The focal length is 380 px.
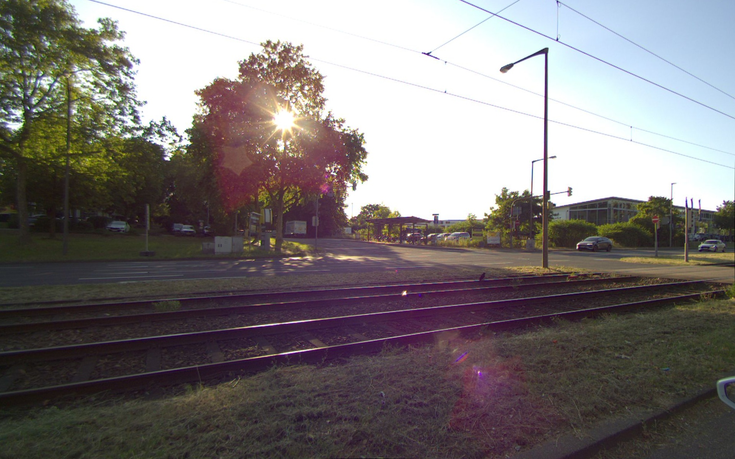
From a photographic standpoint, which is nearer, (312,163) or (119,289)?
(119,289)

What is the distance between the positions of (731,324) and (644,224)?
7105 cm

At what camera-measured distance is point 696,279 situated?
13.2 m

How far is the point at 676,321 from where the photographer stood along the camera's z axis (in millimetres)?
6059

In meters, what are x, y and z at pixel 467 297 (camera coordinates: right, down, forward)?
(2.33, 1.51, 8.99)

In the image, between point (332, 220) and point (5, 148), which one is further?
point (332, 220)

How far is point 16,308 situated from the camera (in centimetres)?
695

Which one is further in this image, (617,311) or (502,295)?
(502,295)

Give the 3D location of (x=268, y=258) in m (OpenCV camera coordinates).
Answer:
(-6.28, 1.54, 23.29)

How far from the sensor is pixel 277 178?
46.8 metres

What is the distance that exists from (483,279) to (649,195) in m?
68.9

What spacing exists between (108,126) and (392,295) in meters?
28.4

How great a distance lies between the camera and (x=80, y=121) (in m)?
23.0

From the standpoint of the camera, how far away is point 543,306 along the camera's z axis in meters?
8.34

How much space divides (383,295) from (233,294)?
11.6 ft

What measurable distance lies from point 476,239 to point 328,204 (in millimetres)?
38297

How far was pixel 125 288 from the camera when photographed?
352 inches

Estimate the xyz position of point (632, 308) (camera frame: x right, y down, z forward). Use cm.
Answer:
(566, 157, 812)

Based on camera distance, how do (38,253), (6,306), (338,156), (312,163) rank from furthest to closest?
(312,163) > (338,156) > (38,253) > (6,306)

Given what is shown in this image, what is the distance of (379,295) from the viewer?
9.03 meters

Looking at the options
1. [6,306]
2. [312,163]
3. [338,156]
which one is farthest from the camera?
[312,163]

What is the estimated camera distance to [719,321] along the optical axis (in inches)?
236

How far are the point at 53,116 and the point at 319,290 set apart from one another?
23.5 metres
